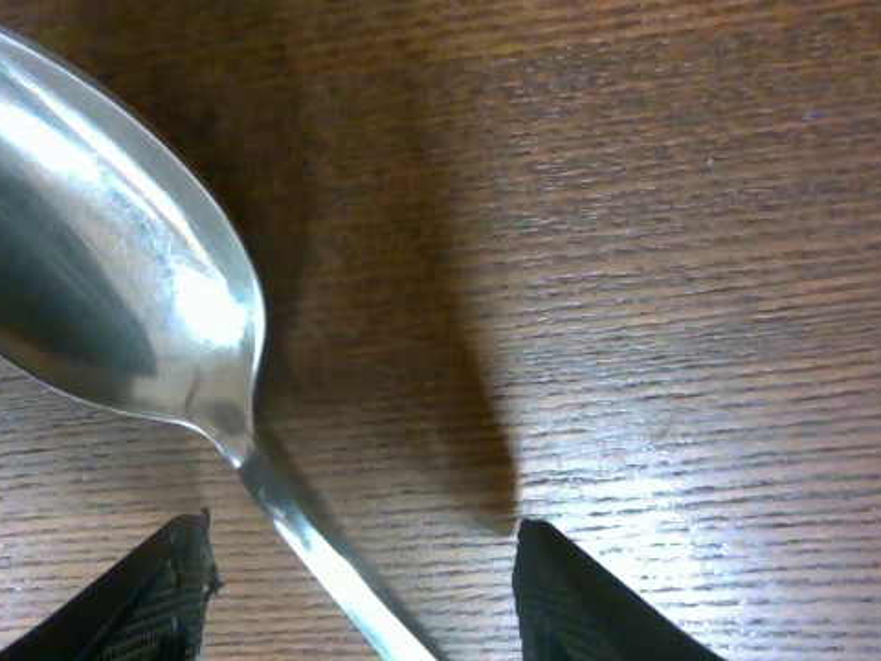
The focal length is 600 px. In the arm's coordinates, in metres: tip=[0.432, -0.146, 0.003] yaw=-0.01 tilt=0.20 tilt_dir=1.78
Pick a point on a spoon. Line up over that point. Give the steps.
Spoon: pixel (44, 219)
Going straight down, the gripper lands at: (357, 515)
Offset right in the image: about -0.041 m
Offset up in the image: about 0.052 m
Image right, in the arm's axes = (cos(yaw), sin(yaw)) = (cos(-0.01), sin(-0.01)) = (1.000, -0.010)
Image up, in the arm's axes = (-sin(yaw), cos(yaw)) = (0.010, 1.000)
Move = offset right * image right + offset up * image up = -0.041 * (1.000, -0.010) + 0.052 * (0.010, 1.000) = (-0.040, 0.052) m
Target = tip + move = (0.432, -0.146) + (-0.040, 0.052) = (0.392, -0.094) m
Distance to move = sqrt((-0.040)^2 + 0.052^2) = 0.066 m
Already lined up (within 0.02 m)? 0.066 >= 0.02, so no
